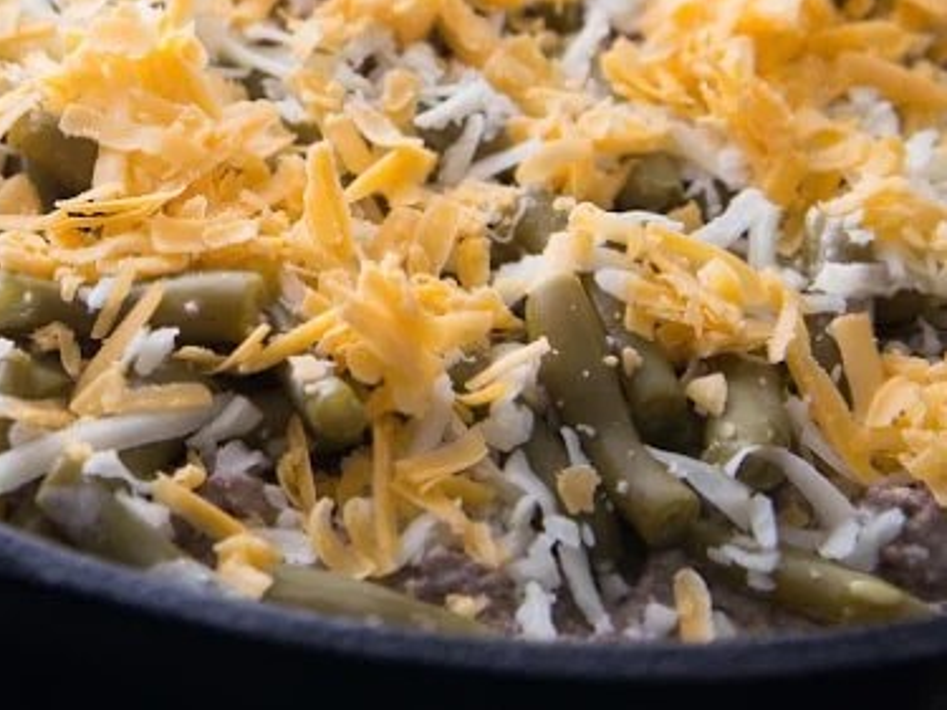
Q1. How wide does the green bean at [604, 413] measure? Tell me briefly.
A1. 0.8 centimetres

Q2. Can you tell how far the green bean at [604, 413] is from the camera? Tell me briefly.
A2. Depth: 42.1 centimetres.

